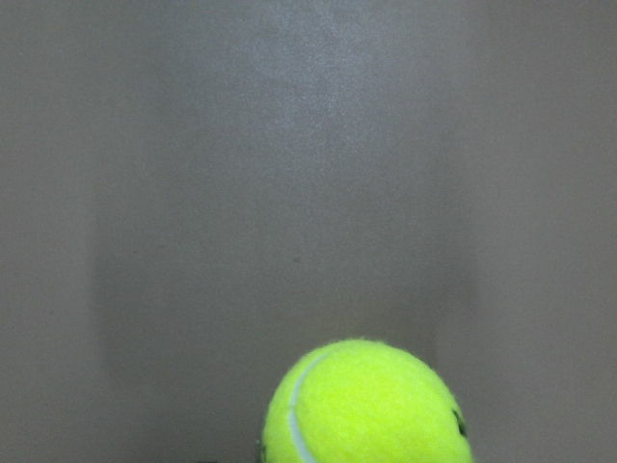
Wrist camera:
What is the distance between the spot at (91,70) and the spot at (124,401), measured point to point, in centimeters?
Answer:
The distance is about 14 centimeters.
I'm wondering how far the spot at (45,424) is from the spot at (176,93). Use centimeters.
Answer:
About 15 centimeters apart.
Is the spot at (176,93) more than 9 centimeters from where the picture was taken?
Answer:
Yep
